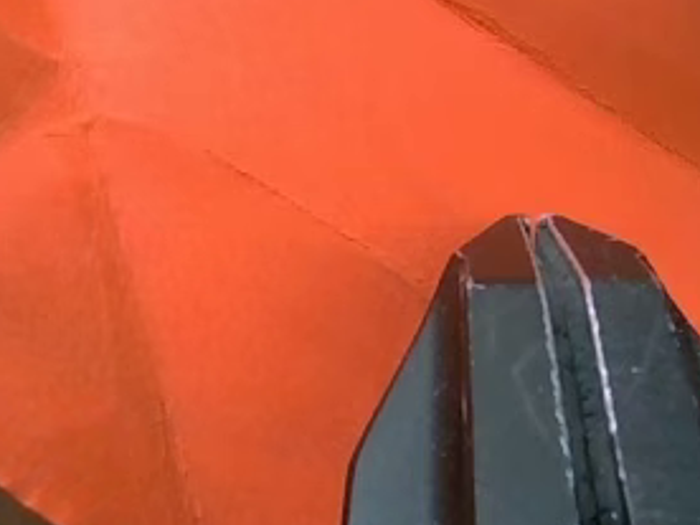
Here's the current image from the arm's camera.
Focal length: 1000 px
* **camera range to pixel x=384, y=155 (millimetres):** 105
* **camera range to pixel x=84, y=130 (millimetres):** 95
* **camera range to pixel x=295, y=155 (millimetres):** 102
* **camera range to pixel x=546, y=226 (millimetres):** 83
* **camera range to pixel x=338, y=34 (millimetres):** 109
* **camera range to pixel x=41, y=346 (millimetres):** 86
